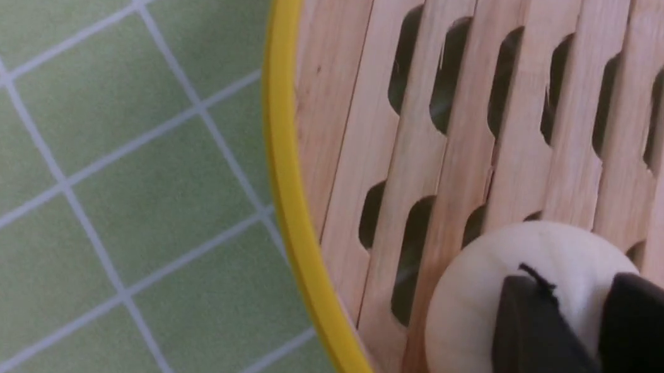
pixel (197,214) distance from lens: 181mm
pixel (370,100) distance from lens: 154mm
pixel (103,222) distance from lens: 181mm
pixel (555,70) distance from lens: 156mm
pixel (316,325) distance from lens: 117mm
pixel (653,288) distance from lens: 107mm
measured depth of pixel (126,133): 184mm
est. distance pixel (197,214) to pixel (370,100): 68mm
